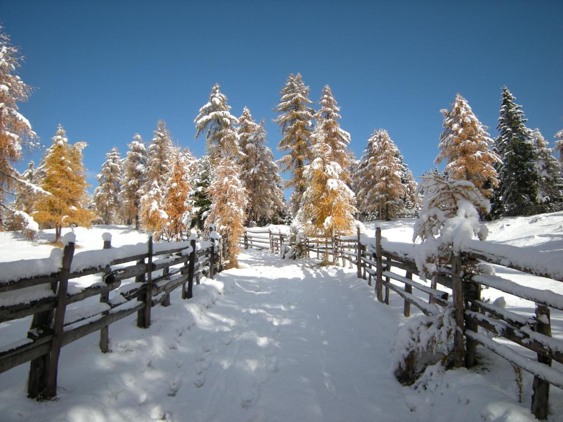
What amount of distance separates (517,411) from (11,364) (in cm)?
455

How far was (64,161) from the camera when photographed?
2141 cm

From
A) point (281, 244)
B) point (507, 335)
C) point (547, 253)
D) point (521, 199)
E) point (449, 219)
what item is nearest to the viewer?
point (547, 253)

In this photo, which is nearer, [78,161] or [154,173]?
[78,161]

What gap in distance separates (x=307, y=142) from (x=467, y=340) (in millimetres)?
19826

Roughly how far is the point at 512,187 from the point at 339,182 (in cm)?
2125

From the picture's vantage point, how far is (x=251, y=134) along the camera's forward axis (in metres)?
28.5

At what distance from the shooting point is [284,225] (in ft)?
113

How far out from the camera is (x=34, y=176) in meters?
24.6

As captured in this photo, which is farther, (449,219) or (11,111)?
(11,111)

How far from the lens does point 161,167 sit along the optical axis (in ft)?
96.5

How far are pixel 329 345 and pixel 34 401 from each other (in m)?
4.07

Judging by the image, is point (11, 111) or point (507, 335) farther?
point (11, 111)

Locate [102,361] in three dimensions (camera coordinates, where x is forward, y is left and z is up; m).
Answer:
(3.41, 2.44, -2.05)

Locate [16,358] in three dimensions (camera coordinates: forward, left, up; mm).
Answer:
(2324, 2458, -1370)

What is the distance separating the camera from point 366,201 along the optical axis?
103 feet

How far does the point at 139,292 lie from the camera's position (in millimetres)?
4613

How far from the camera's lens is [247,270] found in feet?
42.8

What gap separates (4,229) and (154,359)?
42.1 feet

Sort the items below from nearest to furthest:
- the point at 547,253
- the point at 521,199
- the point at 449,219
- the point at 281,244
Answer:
the point at 547,253
the point at 449,219
the point at 281,244
the point at 521,199

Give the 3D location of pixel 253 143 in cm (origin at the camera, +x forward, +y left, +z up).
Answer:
(2848, 323, 766)

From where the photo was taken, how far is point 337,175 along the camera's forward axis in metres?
15.1

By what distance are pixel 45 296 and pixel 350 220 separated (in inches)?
554
